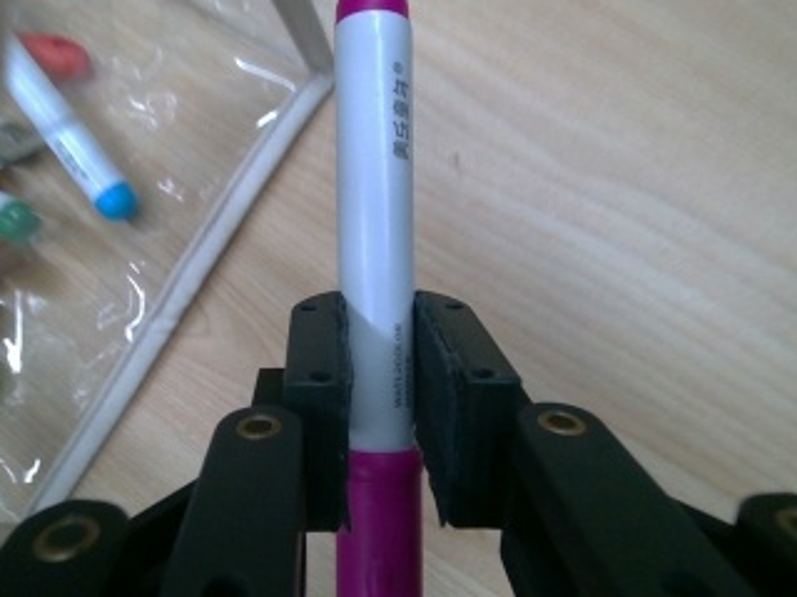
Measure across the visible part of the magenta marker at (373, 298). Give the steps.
Real size ≈ 1.2 cm
Edge pixels: (346, 298), (413, 298)
Apparent size = 413 - 346 = 67 px
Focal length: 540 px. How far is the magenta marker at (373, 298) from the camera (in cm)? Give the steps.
Depth = focal length × real size / apparent size = 540 × 1.2 / 67 = 9.7 cm
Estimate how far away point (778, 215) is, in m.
0.179
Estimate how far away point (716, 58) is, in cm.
19.0
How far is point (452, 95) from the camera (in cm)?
19.8
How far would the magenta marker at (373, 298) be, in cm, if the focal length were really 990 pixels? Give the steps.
Depth = focal length × real size / apparent size = 990 × 1.2 / 67 = 17.7 cm
